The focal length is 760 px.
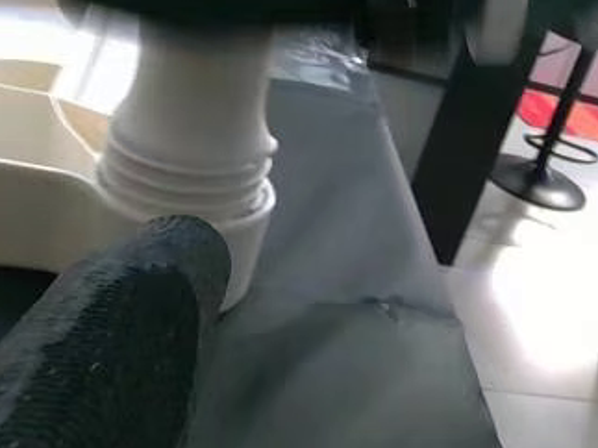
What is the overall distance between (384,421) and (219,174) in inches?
4.17

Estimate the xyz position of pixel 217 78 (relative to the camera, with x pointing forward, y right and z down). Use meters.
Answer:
(0.246, -0.026, -0.047)

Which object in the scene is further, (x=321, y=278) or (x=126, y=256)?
(x=321, y=278)

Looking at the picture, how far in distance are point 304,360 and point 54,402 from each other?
233mm

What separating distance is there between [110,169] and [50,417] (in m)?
0.20

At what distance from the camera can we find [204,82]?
24.7cm

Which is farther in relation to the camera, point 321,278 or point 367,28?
point 321,278

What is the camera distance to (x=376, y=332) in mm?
320

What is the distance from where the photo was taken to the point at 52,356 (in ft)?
0.23

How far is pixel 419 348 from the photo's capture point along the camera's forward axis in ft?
1.04

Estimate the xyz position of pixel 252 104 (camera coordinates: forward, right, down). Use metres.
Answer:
(0.259, -0.015, -0.041)

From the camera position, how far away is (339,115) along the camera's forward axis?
1.692 ft

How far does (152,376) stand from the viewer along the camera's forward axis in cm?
8.0

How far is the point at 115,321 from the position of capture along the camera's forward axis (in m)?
0.07

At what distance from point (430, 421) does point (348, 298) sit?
7.3 centimetres

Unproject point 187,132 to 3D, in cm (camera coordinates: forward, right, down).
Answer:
(25.5, -3.6, -3.1)

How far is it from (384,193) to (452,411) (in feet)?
0.56

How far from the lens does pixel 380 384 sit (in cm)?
29.2

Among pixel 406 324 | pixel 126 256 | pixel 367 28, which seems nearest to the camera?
pixel 126 256

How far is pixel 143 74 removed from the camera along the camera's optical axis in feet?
0.83

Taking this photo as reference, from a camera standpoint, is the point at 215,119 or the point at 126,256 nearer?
the point at 126,256

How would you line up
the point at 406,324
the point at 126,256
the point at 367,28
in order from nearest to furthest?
1. the point at 126,256
2. the point at 367,28
3. the point at 406,324

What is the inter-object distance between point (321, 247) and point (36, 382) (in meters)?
0.30
